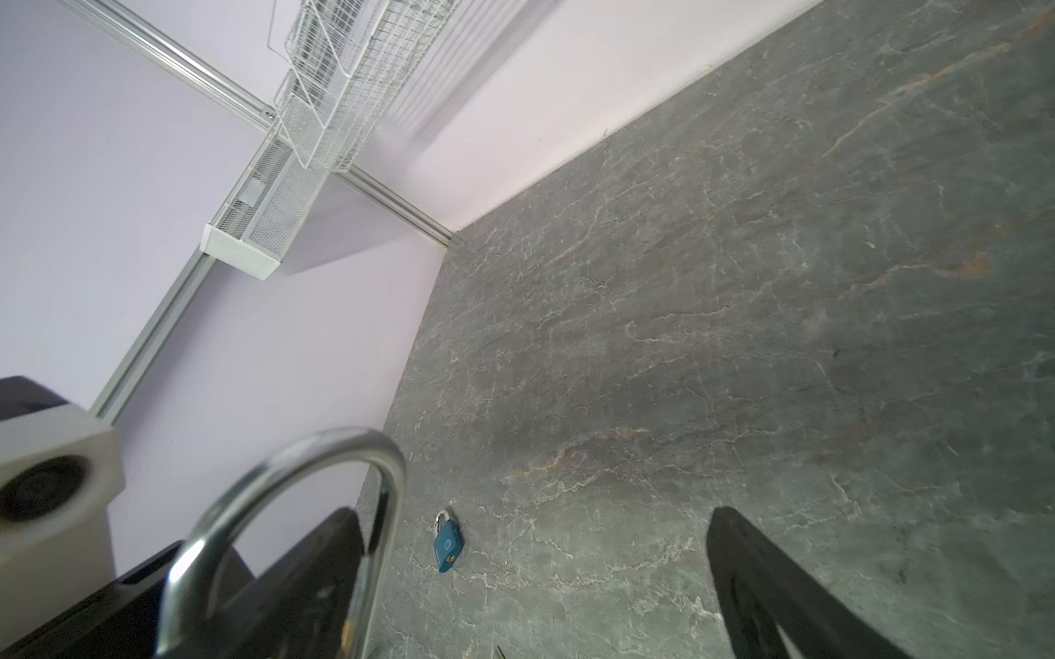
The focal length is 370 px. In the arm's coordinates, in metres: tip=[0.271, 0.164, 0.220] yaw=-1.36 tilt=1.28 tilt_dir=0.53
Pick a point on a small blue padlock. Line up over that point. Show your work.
Small blue padlock: pixel (448, 545)
Spot straight below the gripper: (799, 582)
Gap right in the image ≈ -0.343 m
Gap up in the image ≈ 0.057 m
Image right, in the arm's axes = (cos(yaw), sin(yaw)) = (cos(-1.36), sin(-1.36)) = (0.209, -0.978)
Image up, in the arm's axes = (-sin(yaw), cos(yaw)) = (0.978, 0.209)
Move = gap right × image right + gap up × image up = -0.343 × (0.209, -0.978) + 0.057 × (0.978, 0.209) = (-0.016, 0.347) m
Target = tip + move = (0.271, 0.164) + (-0.016, 0.347) = (0.255, 0.511) m
Length of the move = √((-0.016)² + 0.347²) = 0.347 m
Already lined up (within 0.02 m)? 0.347 ≥ 0.02, so no
